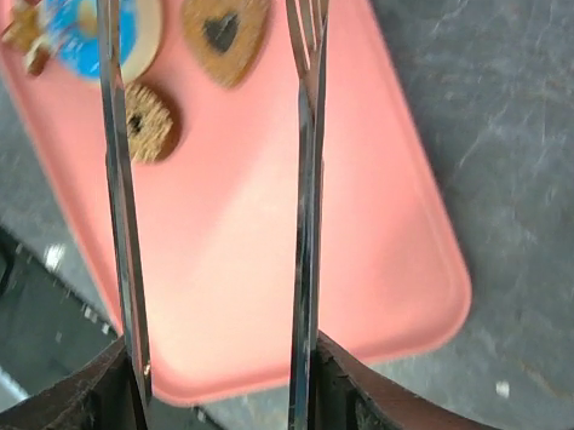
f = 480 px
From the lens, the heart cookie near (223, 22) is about 24.5 cm away.
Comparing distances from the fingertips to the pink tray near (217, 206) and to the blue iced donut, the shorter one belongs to the pink tray.
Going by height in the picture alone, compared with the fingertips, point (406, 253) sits higher.
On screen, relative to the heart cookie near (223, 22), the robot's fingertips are lower.
